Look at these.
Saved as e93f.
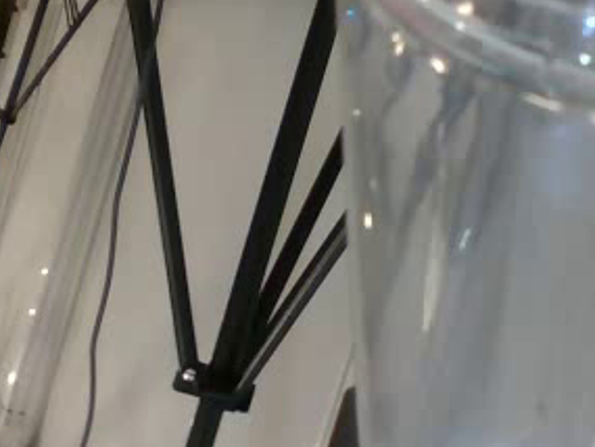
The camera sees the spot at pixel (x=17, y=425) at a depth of 12 ft.
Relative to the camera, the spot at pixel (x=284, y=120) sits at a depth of 3 ft.
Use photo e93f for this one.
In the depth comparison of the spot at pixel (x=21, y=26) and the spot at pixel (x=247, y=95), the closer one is the spot at pixel (x=247, y=95).
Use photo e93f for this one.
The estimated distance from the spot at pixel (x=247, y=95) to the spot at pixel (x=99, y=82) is 4 ft.
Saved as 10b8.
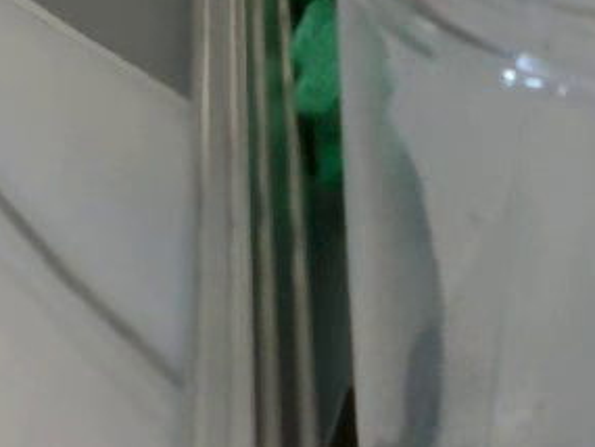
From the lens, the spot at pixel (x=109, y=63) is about 3 ft away.
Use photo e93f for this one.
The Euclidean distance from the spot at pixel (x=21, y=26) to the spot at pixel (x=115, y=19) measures 2 ft.
